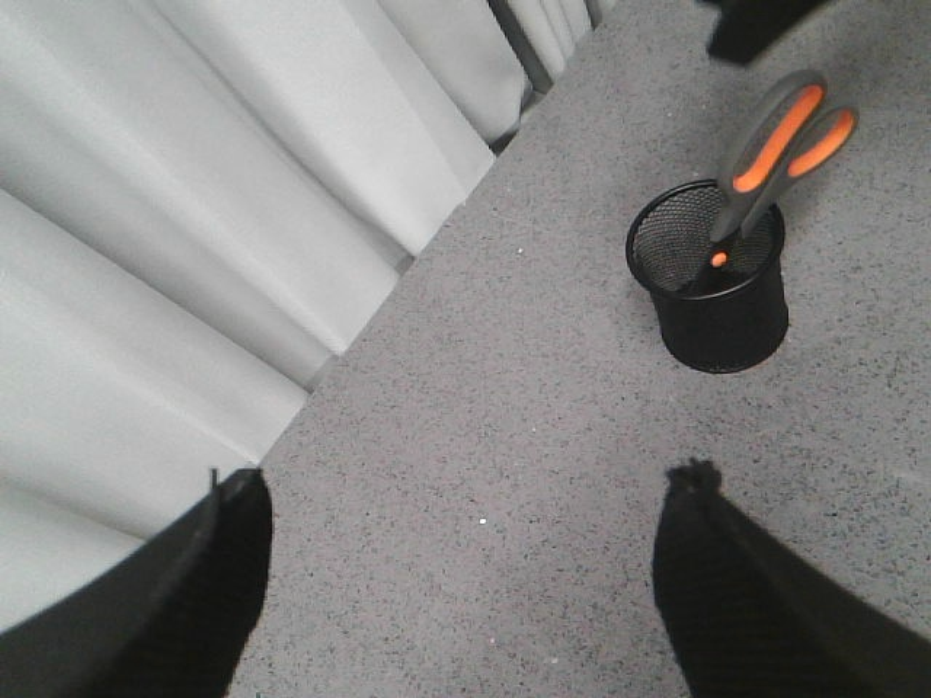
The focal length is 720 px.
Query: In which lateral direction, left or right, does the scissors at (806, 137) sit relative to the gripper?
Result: right
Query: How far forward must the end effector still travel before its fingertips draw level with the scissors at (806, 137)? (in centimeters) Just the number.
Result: 27.0
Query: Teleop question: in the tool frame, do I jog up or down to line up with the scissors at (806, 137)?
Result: up
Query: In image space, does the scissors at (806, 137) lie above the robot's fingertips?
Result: yes
